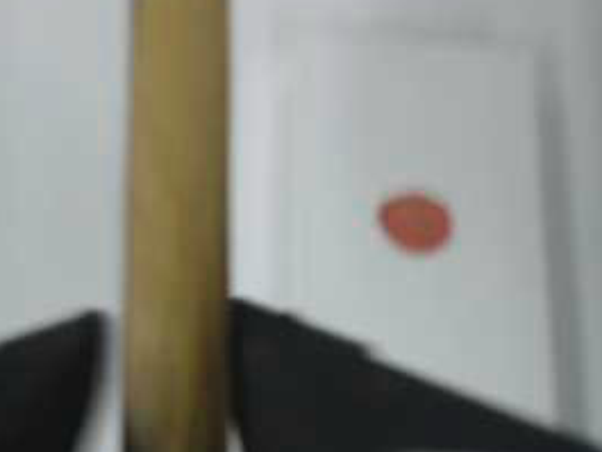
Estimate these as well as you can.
The surface at column 410, row 235 is at a depth of 33.5 centimeters.
The vector from the surface at column 450, row 330 to the surface at column 35, row 96 has a length of 11.4 centimeters.
The surface at column 35, row 96 and the surface at column 182, row 257 differ in depth, and the closer of them is the surface at column 182, row 257.
Between the surface at column 425, row 321 and the surface at column 332, row 210, the distance is 3.3 centimeters.
The depth of the surface at column 92, row 169 is 34.8 centimeters.
The camera is separated from the surface at column 425, row 321 by 32.8 centimeters.
The image puts the surface at column 332, row 210 at a depth of 33.9 centimeters.
